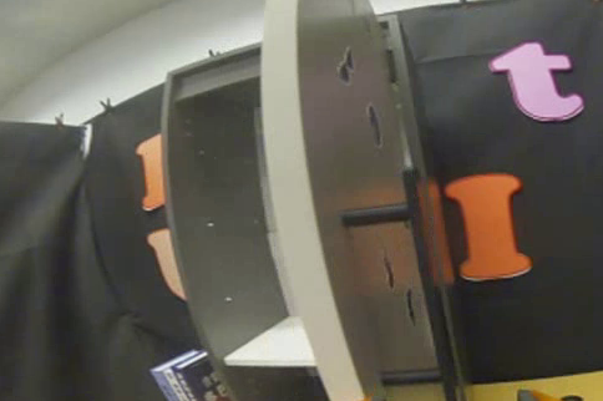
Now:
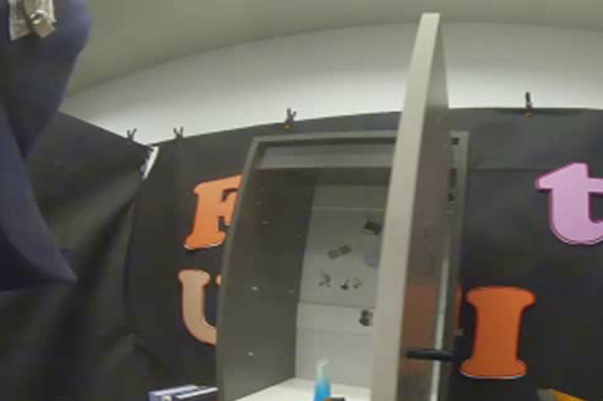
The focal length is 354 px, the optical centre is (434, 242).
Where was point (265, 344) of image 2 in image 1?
[243, 285]
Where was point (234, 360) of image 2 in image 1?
[212, 309]
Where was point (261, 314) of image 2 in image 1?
[226, 252]
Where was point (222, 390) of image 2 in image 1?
[211, 346]
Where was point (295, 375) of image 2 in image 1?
[288, 314]
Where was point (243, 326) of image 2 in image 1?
[210, 270]
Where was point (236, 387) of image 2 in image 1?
[224, 340]
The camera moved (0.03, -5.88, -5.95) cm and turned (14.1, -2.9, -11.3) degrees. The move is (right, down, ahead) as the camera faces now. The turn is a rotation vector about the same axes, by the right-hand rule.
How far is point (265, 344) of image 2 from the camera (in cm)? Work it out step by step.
In image 1: (243, 285)
Lens distortion: too large to triangulate
Estimated depth ≈ 76.0 cm
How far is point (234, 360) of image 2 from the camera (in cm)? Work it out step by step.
In image 1: (212, 309)
Lens distortion: too large to triangulate
Estimated depth ≈ 63.6 cm
